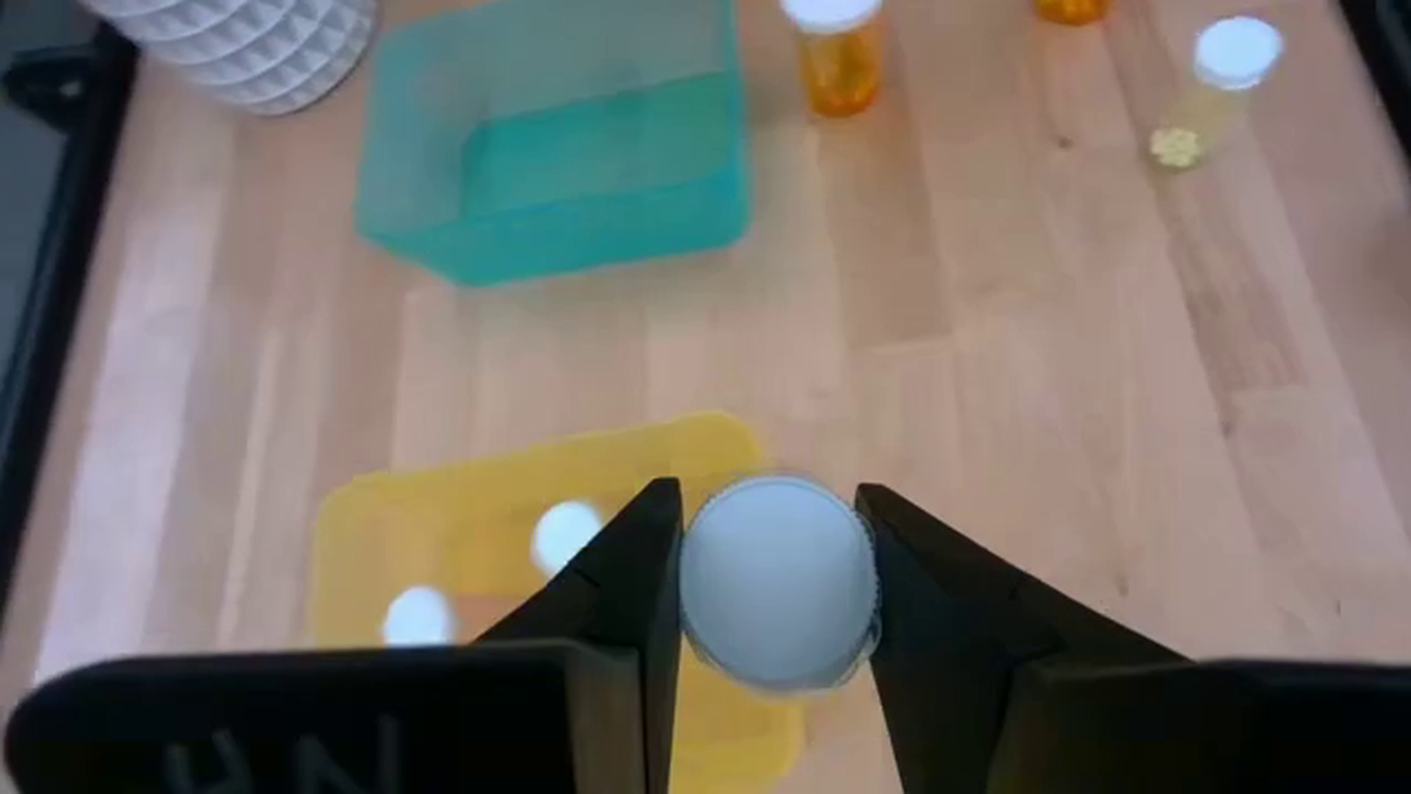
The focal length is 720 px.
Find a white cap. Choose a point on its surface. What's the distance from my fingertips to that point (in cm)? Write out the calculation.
Where the fingertips would meet: pixel (777, 530), depth ≈ 11.0 cm
White cap: pixel (770, 578), depth ≈ 9.3 cm
Ahead = object depth − fingertip depth = 9.3 − 11.0 = -1.7 cm
Right of the fingertips ≈ -0.2 cm
Down from the fingertips ≈ 0.3 cm
Total distance = √(ahead² + right² + down²) = √((-1.7)² + (-0.2)² + 0.3²) = 1.7 cm
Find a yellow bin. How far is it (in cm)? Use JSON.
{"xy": [442, 561], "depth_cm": 34.4}
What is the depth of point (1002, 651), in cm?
6.4
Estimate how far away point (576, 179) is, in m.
0.39
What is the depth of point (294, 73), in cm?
44.1
